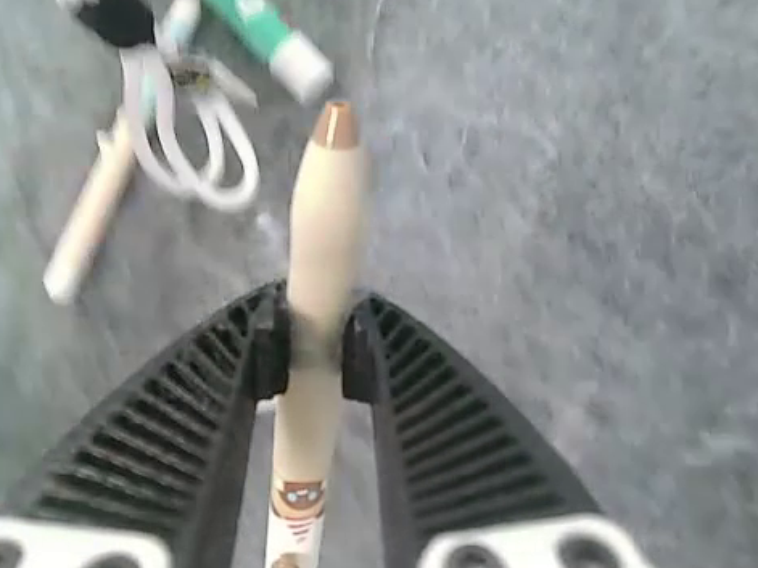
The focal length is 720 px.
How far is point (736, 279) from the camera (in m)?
0.31
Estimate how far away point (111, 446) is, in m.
0.09
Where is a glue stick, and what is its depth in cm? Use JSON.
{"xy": [303, 69], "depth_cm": 32.4}
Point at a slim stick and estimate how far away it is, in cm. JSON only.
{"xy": [327, 208], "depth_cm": 11.8}
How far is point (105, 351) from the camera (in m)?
0.31
